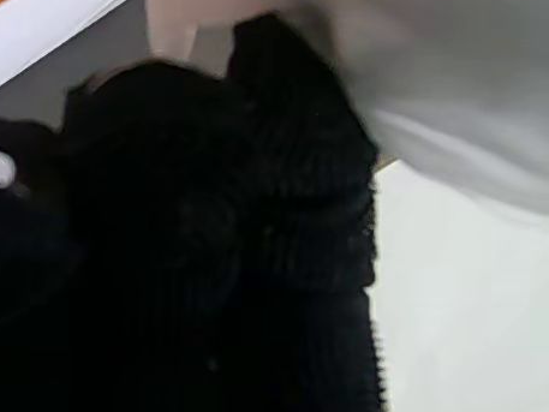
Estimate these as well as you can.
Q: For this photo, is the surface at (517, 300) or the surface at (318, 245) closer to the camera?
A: surface at (318, 245)
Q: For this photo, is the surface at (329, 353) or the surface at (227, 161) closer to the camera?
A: surface at (227, 161)
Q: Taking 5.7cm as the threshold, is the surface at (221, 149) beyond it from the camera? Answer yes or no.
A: yes
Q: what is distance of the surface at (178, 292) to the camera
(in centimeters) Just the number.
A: 8.5
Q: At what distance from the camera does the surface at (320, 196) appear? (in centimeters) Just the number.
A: 10.3
